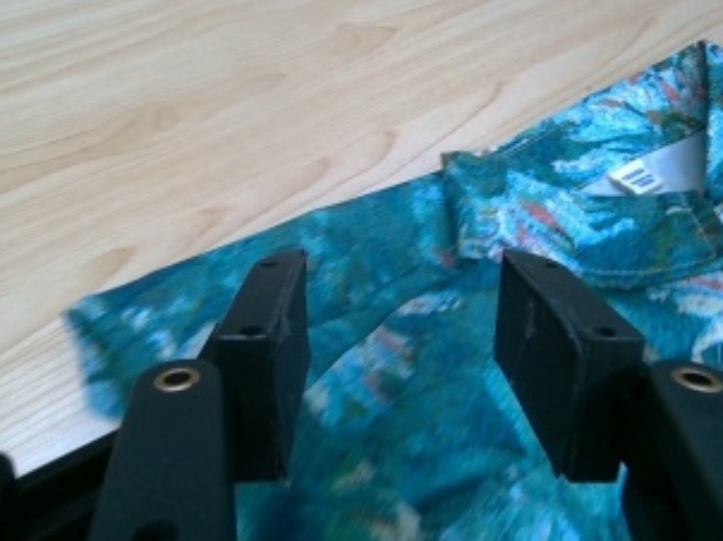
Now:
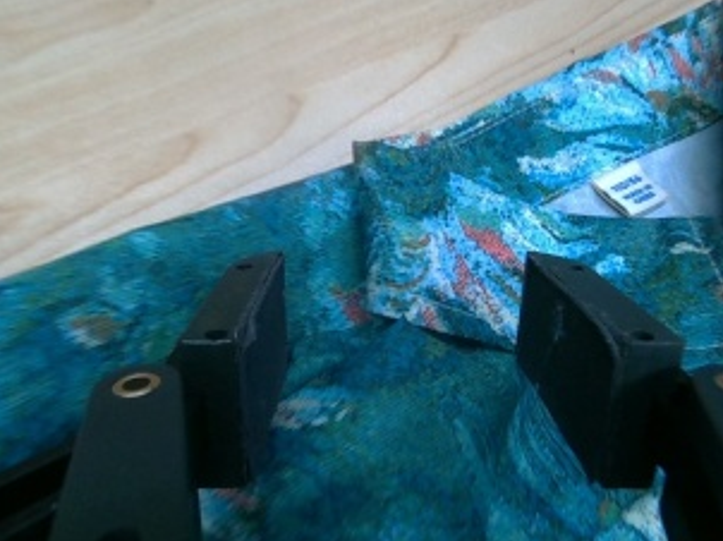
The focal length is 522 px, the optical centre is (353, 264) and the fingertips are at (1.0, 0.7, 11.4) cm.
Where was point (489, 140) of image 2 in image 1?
[531, 151]
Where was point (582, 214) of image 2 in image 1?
[602, 195]
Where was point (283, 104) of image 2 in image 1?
[382, 137]
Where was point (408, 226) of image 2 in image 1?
[483, 201]
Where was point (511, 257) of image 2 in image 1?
[553, 221]
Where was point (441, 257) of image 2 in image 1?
[506, 221]
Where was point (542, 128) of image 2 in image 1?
[568, 141]
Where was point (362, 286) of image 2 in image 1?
[453, 245]
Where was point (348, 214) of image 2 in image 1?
[440, 200]
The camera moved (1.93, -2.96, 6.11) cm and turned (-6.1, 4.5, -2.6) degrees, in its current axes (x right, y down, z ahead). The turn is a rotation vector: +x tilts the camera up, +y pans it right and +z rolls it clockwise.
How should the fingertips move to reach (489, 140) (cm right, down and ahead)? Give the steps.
Match in image 1: (531, 151)
Lens distortion: small
With the camera's turn undone = (531, 151) rotated by (6.1, -4.5, 2.6) degrees = (497, 102)
Parallax in y = 102 − 140 = -38 px
Pixels from centre = 102 − 264 = -162 px
Depth = (focal length × move down − pixels from centre × move ahead) / parallax = (522 × (-2.96) − (-162) × 6.11) / (-38) = (-1545.12 − (-989.82)) / (-38) = -555.3 / (-38) = 14.6 cm
Right of the camera = (x − centre x) × depth / focal length = (489 − 353) × 14.6 / 522 = 3.8 cm
Down from the camera = (y − centre y) × depth / focal length = (140 − 264) × 14.6 / 522 = -3.5 cm
From the fingertips = (right, down, depth) − fingertips = (3.8, -3.5, 14.6) − (1.0, 0.7, 11.4) = (2.8, -4.2, 3.2) cm
If I closed now, would that point be between the fingertips? no
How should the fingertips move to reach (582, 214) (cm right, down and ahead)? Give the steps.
Match in image 1: (602, 195)
Lens distortion: small
With the camera's turn undone = (602, 195) rotated by (6.1, -4.5, 2.6) degrees = (561, 151)
Parallax in y = 151 − 214 = -63 px
Pixels from centre = 151 − 264 = -113 px
Depth = (focal length × move down − pixels from centre × move ahead) / parallax = (522 × (-2.96) − (-113) × 6.11) / (-63) = (-1545.12 − (-690.43)) / (-63) = -854.69 / (-63) = 13.6 cm
Right of the camera = (x − centre x) × depth / focal length = (582 − 353) × 13.6 / 522 = 6.0 cm
Down from the camera = (y − centre y) × depth / focal length = (214 − 264) × 13.6 / 522 = -1.3 cm
From the fingertips = (right, down, depth) − fingertips = (6.0, -1.3, 13.6) − (1.0, 0.7, 11.4) = (5.0, -2.0, 2.2) cm
If I closed now, would that point be between the fingertips? no
